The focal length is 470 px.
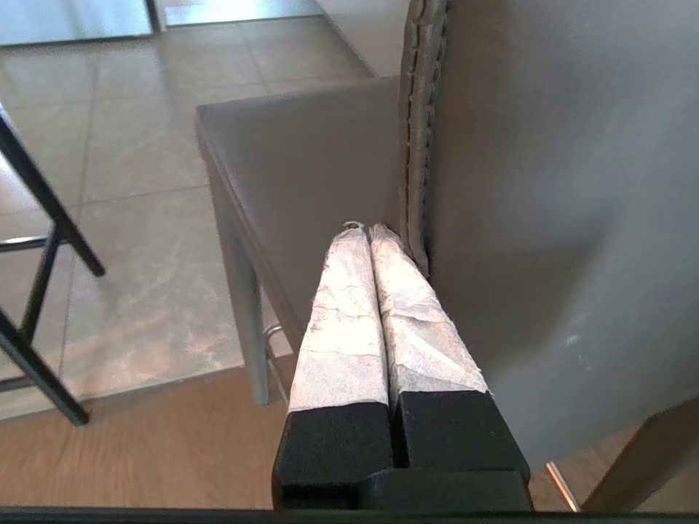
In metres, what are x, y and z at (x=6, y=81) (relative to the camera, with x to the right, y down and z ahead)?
(-1.294, -0.682, 1.736)

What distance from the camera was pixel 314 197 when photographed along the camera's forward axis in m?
0.371

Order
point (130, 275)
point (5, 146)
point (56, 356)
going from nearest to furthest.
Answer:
point (5, 146), point (56, 356), point (130, 275)

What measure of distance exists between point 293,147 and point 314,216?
9.9cm

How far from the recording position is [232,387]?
35.07 inches

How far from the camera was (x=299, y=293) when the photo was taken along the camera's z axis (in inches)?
11.97

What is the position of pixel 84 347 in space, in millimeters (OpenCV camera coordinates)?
(-538, 174, 937)

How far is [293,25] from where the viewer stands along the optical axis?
2225 millimetres

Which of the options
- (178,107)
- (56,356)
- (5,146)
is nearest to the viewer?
(5,146)

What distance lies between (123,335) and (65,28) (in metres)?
1.613

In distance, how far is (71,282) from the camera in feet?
3.473

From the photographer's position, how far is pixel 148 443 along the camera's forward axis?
807 millimetres

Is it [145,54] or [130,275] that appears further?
[145,54]

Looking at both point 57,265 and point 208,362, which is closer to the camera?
point 208,362

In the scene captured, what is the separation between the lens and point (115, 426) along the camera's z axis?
0.825 metres

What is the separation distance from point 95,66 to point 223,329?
1.486m

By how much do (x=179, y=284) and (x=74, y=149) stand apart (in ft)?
2.388

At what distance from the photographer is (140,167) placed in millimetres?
1393

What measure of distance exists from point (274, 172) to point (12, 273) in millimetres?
1001

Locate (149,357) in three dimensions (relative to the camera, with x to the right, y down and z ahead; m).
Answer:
(-0.398, 0.191, 0.927)

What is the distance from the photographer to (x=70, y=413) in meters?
0.795

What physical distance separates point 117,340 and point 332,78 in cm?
133.0

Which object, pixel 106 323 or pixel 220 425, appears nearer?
pixel 220 425
